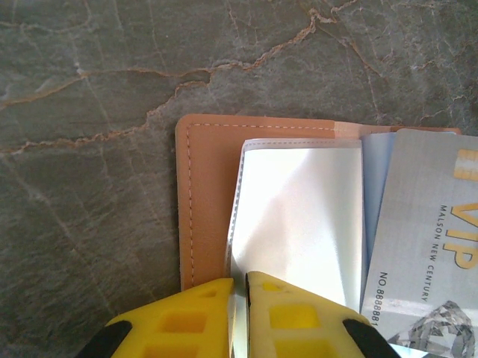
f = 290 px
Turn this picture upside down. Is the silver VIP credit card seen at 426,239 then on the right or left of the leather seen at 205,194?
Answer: left
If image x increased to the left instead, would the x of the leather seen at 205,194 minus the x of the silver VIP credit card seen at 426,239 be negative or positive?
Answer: positive
